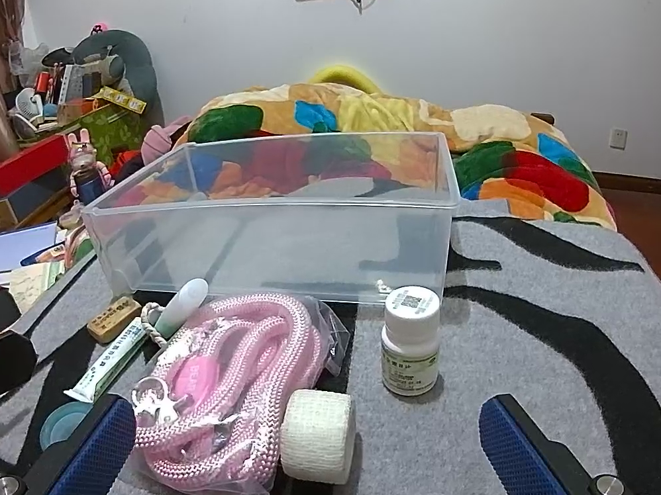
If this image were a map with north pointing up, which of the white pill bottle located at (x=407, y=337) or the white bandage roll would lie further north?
the white pill bottle
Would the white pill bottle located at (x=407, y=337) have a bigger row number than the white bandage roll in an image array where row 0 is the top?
no
